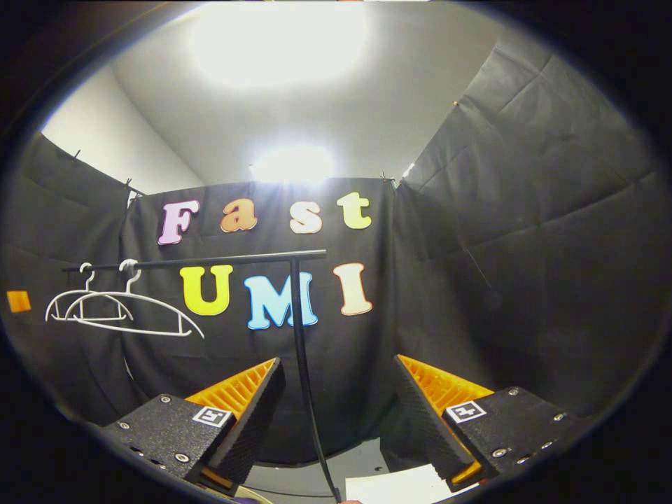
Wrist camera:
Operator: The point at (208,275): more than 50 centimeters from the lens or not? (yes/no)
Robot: yes
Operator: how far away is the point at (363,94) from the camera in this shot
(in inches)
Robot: ~71.4 inches
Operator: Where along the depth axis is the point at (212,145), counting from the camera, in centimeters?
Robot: ~228.5 centimeters
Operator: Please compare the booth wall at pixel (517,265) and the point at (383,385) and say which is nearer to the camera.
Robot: the booth wall at pixel (517,265)
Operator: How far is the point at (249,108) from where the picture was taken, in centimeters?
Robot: ~182.5 centimeters
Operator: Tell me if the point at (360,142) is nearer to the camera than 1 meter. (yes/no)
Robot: no
